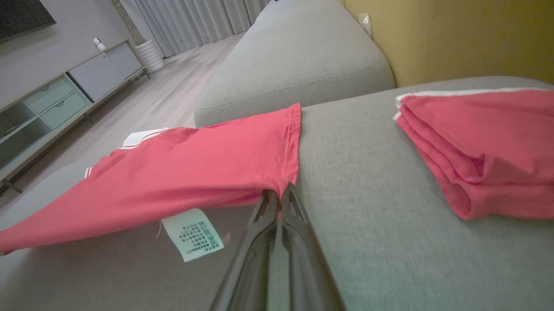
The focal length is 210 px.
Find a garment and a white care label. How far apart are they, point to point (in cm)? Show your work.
Garment: pixel (147, 197), depth ≈ 20.2 cm
White care label: pixel (195, 238), depth ≈ 19.1 cm
Gap in the image plane ≈ 6.2 cm
Depth gap = 20.2 - 19.1 = 1.1 cm
Distance = √(gap in the image plane² + depth gap²) = √(6.2² + 1.1²) = 6.3 cm
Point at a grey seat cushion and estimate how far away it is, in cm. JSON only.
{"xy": [304, 58], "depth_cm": 56.7}
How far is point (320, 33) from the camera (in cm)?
67.5
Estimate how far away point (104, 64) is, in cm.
214.9
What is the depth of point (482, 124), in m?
0.16
